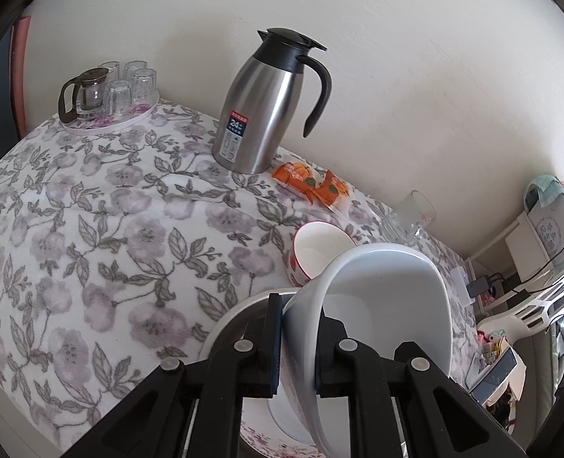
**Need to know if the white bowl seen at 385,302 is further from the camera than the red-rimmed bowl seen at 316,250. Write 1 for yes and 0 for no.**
0

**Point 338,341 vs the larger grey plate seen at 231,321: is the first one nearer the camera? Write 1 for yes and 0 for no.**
1

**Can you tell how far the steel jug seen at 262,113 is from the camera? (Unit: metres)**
Approximately 0.358 metres.

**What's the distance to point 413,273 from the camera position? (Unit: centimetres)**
Around 12.9 centimetres.

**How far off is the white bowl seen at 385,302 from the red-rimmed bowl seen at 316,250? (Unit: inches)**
That's roughly 9.6 inches.

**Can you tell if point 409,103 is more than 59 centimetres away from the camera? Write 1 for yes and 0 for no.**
0

